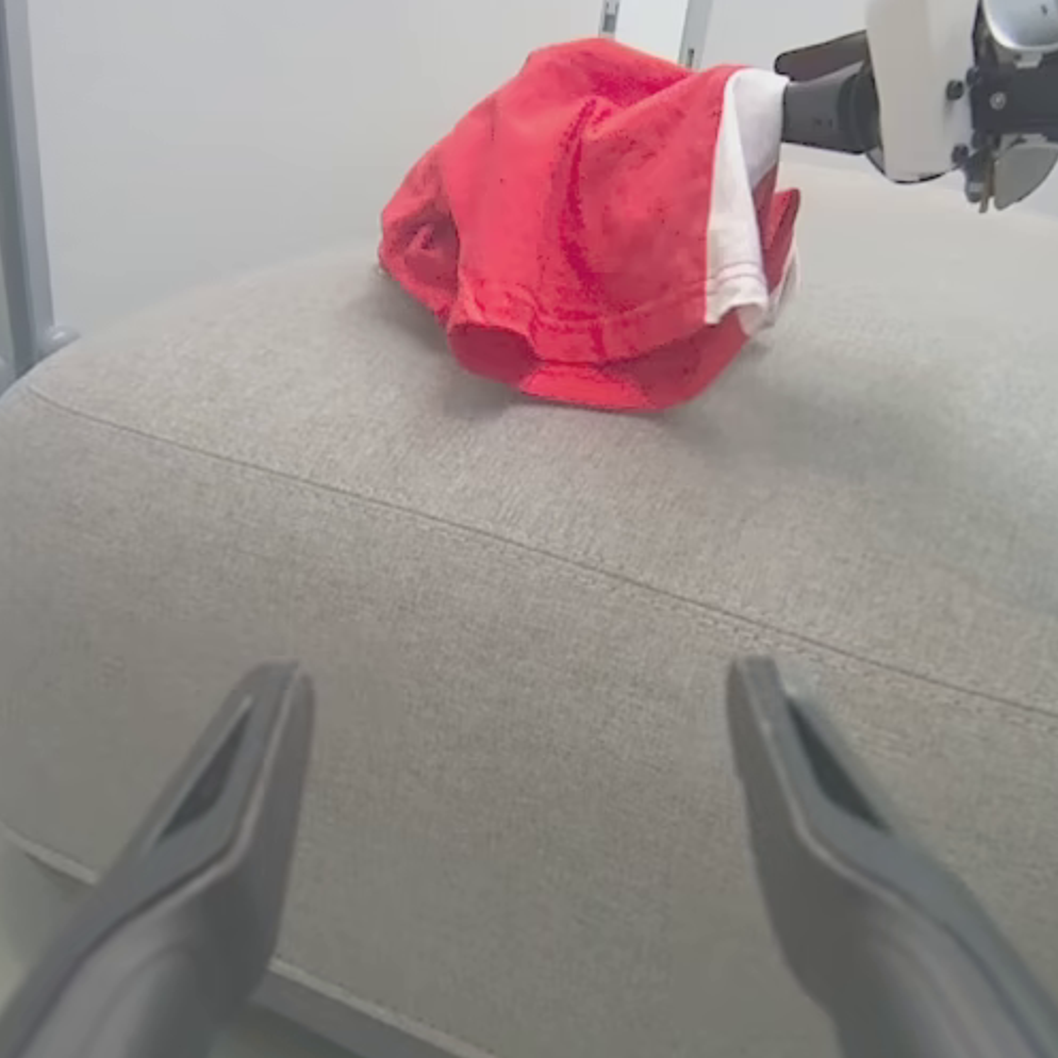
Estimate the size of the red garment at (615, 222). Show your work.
Real span ≈ 13.3 cm
Edges: (464, 366), (731, 113)
Span in the image = sqrt((731 - 464)^2 + (366 - 113)^2) = 368 px
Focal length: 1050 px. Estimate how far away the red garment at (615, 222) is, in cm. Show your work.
Depth = focal length * real span / span in the image = 1050 * 13.3 / 368 = 37.9 cm
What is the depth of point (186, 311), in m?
0.474
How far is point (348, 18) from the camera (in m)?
0.989
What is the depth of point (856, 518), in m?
0.347
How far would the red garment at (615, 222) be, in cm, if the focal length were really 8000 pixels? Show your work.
Depth = focal length * real span / span in the image = 8000 * 13.3 / 368 = 289.1 cm
